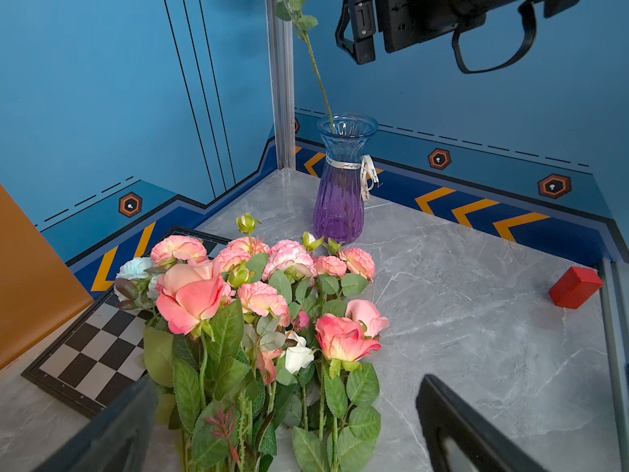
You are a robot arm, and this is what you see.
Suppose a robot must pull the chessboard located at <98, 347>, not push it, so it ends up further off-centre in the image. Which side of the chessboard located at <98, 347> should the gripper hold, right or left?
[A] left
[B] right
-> A
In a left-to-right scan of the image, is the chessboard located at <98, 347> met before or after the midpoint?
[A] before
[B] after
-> A
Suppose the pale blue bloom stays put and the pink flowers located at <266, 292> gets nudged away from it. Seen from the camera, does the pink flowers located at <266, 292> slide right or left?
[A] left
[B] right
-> B
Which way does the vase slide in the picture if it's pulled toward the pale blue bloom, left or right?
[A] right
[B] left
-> B
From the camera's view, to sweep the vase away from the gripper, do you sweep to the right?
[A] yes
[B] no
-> A
